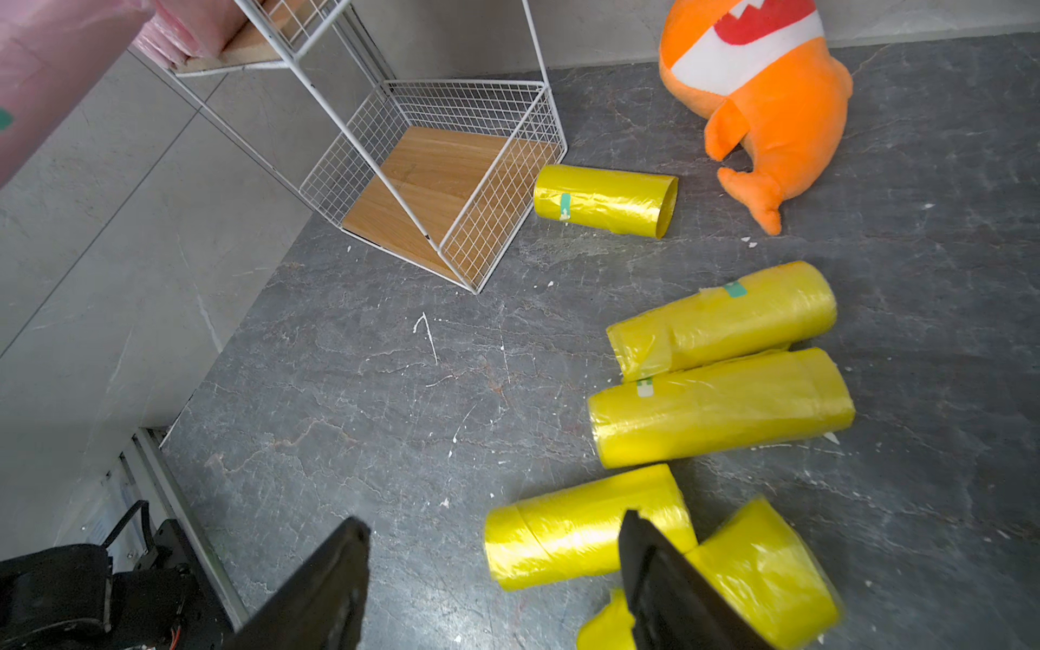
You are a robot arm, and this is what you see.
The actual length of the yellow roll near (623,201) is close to 132 mm.
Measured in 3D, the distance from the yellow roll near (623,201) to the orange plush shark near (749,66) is 132 mm.
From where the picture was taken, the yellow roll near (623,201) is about 322 mm away.
